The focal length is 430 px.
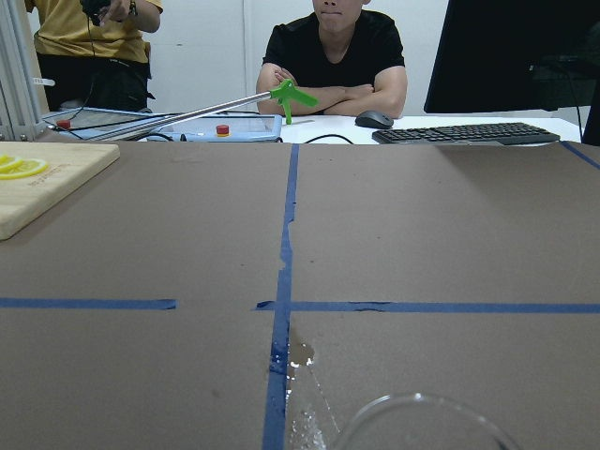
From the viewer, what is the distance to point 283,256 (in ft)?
1.155

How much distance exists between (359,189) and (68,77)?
146.0 centimetres

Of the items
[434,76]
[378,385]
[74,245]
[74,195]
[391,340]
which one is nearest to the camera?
[378,385]

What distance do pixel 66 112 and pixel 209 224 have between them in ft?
3.235

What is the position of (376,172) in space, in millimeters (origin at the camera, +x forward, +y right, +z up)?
(538, 93, 63)

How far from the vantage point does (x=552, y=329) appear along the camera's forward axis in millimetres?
275

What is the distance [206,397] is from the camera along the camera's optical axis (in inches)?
8.74

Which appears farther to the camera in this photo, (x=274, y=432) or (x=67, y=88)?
(x=67, y=88)

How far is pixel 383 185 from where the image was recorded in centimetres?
50.1

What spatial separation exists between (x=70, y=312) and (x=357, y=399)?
19.2 cm

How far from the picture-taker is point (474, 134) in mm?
1044

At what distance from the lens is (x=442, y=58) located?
0.647 m

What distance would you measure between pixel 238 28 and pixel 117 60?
37.52 inches

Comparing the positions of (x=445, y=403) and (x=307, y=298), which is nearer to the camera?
(x=445, y=403)

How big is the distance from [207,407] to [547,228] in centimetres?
34.8

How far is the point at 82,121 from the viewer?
1053mm

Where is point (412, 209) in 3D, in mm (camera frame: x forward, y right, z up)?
(439, 113, 14)

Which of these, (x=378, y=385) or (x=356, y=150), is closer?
(x=378, y=385)

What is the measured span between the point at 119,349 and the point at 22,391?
50 millimetres

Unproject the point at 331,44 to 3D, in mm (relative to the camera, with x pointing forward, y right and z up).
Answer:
(1337, 93, 552)

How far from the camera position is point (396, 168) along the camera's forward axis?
0.558 meters

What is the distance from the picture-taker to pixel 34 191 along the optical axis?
420 millimetres

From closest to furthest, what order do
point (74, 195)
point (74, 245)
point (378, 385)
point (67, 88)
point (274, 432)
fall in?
point (274, 432)
point (378, 385)
point (74, 245)
point (74, 195)
point (67, 88)
